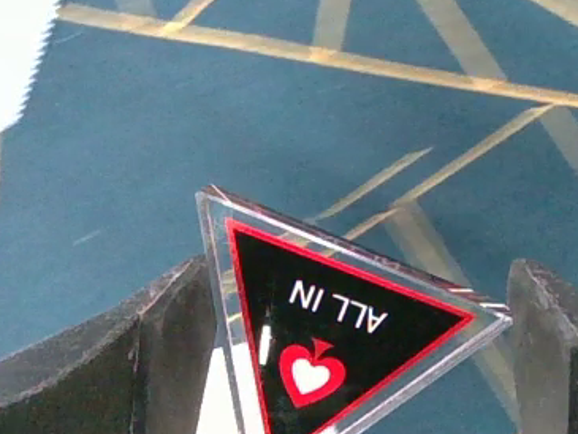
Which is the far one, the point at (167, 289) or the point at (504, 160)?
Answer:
the point at (504, 160)
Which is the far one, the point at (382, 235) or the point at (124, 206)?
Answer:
the point at (124, 206)
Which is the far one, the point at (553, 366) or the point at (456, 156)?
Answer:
the point at (456, 156)
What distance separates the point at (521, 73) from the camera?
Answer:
21.1 cm
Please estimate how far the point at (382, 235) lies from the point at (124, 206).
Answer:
10.2 cm
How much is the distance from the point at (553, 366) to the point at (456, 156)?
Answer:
12.8 cm
